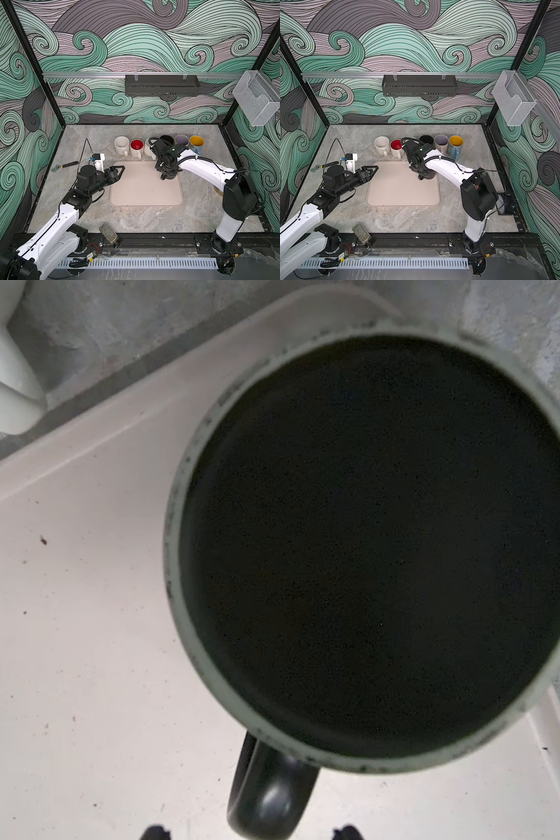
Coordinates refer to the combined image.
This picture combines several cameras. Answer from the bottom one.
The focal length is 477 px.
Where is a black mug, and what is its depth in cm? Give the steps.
Location: (381, 545)
Endpoints: (322, 330), (443, 763)
Apparent size = √((443 − 322)² + (763 − 330)²) = 450 px
True size ≈ 7.8 cm
Distance from the camera = focal length × true size ÷ apparent size = 477 × 7.8 ÷ 450 = 8.3 cm
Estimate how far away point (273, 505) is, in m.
0.089
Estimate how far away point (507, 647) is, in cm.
8.7
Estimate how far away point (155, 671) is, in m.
0.197
